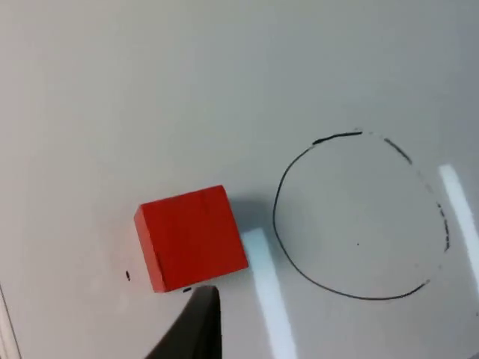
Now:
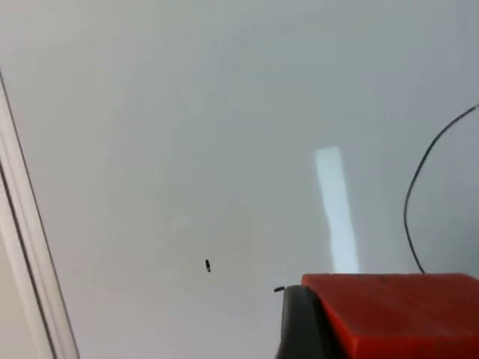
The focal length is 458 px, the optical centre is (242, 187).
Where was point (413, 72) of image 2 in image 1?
[266, 127]
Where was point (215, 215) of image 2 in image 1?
[129, 238]
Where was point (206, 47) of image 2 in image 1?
[113, 116]
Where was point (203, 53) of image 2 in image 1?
[112, 121]
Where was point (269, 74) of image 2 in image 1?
[162, 133]
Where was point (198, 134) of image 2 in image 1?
[111, 179]
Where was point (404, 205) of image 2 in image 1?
[273, 220]
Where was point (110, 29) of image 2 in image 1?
[39, 107]
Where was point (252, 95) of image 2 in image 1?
[151, 148]
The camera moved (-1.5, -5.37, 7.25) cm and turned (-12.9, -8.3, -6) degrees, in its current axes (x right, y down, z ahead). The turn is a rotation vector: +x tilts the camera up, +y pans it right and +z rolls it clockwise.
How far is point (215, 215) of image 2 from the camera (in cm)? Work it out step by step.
Match in image 1: (129, 238)
Lens distortion: small
With the camera's turn undone = (129, 238) rotated by (12.9, 8.3, 6) degrees = (198, 126)
Shift in y = 126 − 215 = -89 px
Pixels from centre = 126 − 187 = -61 px
Depth = (focal length × move down − pixels from centre × move ahead) ÷ shift = (458 × (-5.37) − (-61) × 7.25) ÷ (-89) = (-2459.46 − (-442.25)) ÷ (-89) = -2017.21 ÷ (-89) = 22.7 cm
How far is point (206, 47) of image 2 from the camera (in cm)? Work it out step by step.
Match in image 1: (113, 116)
Lens distortion: small
With the camera's turn undone = (113, 116) rotated by (12.9, 8.3, 6) degrees = (190, -2)
Shift in y = -2 − 47 = -49 px
Pixels from centre = -2 − 187 = -189 px
Depth = (focal length × move down − pixels from centre × move ahead) ÷ shift = (458 × (-5.37) − (-189) × 7.25) ÷ (-49) = (-2459.46 − (-1370.25)) ÷ (-49) = -1089.21 ÷ (-49) = 22.2 cm
